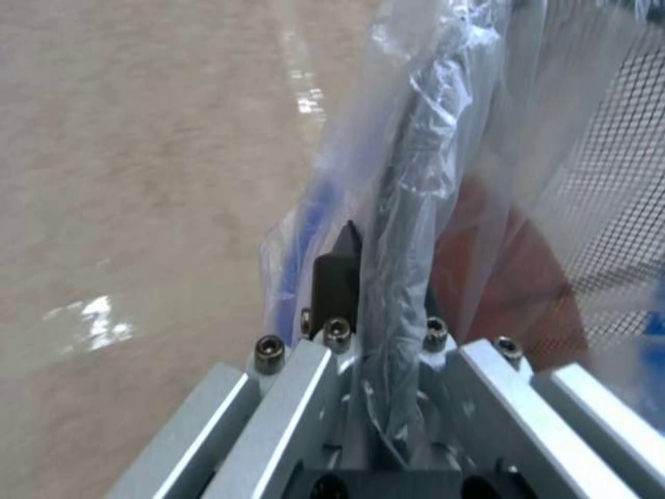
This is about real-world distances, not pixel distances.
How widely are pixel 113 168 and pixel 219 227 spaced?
0.133 metres

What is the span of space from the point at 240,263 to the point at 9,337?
0.230m

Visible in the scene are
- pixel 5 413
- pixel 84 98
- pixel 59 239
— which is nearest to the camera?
pixel 5 413

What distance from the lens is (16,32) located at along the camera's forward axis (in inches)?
15.70

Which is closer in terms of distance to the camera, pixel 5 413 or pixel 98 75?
pixel 5 413

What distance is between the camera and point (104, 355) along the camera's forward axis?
354 mm

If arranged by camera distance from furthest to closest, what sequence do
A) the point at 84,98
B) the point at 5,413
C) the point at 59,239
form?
the point at 84,98 → the point at 59,239 → the point at 5,413

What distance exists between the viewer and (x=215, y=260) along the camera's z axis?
419 millimetres

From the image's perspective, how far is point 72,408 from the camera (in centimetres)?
33.4

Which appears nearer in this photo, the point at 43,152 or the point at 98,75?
the point at 43,152

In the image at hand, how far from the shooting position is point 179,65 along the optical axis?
464 mm

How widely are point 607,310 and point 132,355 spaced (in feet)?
1.366

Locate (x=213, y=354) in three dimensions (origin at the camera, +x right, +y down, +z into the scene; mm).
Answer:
(-139, 94, 392)

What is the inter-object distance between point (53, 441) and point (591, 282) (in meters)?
0.458

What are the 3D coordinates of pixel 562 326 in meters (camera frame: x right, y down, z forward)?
(0.142, 0.037, 0.208)

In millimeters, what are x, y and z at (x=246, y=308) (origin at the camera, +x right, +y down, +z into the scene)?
(-107, 56, 418)

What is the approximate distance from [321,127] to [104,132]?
290 mm

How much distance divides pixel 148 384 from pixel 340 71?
445 mm

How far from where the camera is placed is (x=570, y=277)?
0.663 feet

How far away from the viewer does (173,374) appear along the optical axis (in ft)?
1.224

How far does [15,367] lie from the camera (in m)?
0.326

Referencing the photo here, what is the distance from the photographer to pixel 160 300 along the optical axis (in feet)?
1.267

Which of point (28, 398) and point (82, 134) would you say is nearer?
point (28, 398)
